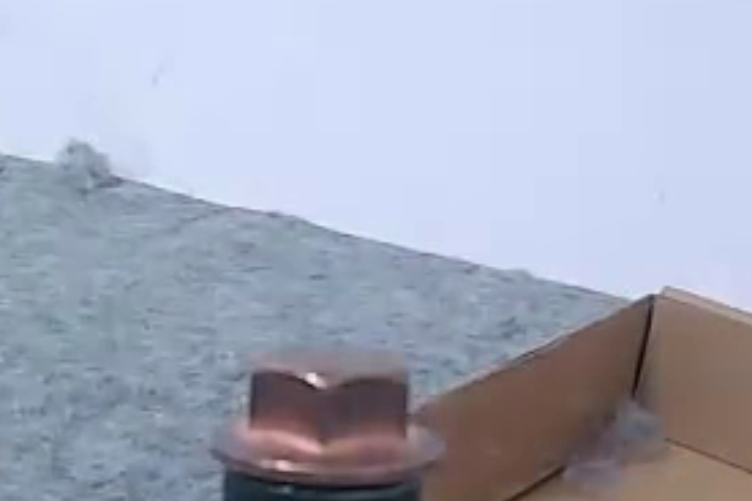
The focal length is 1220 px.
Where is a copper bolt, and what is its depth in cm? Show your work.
Pixel: (325, 420)
Edges: (328, 355), (328, 483)
Size in the image = 483 - 355 = 128 px
Physical size ≈ 1.2 cm
Distance = focal length · physical size / size in the image = 1220 · 1.2 / 128 = 11.4 cm
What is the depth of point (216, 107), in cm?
52.3
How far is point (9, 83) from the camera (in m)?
0.568
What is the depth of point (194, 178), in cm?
54.2
